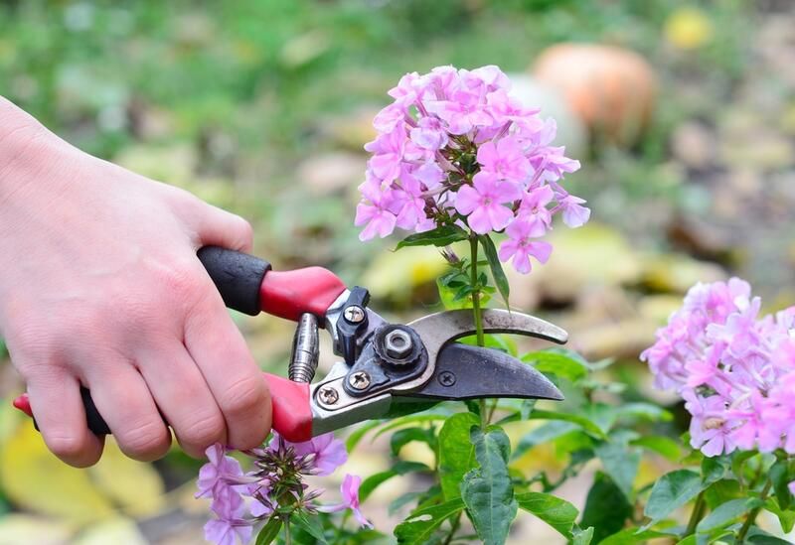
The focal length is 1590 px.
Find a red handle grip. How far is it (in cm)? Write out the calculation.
Pixel: (282, 409)
Endpoints: (14, 406), (309, 409)
Size in pixels = √((309 - 14)² + (409 - 406)²) = 295 px
True size ≈ 11.1 cm
Distance = focal length × true size / size in pixels = 1590 × 11.1 / 295 = 59.8 cm
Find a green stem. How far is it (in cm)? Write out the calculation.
Pixel: (477, 311)
Endpoints: (473, 233), (485, 428)
Size in pixels = √((485 - 473)² + (428 - 233)²) = 195 px
True size ≈ 7.4 cm
Distance = focal length × true size / size in pixels = 1590 × 7.4 / 195 = 60.3 cm
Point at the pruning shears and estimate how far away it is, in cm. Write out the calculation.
Pixel: (364, 349)
Endpoints: (18, 397), (558, 393)
Size in pixels = √((558 - 18)² + (397 - 393)²) = 540 px
True size ≈ 21.3 cm
Distance = focal length × true size / size in pixels = 1590 × 21.3 / 540 = 62.7 cm
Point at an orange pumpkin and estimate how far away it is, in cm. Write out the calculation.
Pixel: (601, 86)
Endpoints: (544, 51), (650, 117)
Size in pixels = √((650 - 544)² + (117 - 51)²) = 125 px
True size ≈ 14.4 cm
Distance = focal length × true size / size in pixels = 1590 × 14.4 / 125 = 183.2 cm
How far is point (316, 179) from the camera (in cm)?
154.2
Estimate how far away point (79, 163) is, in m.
0.62
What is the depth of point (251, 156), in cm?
160.2
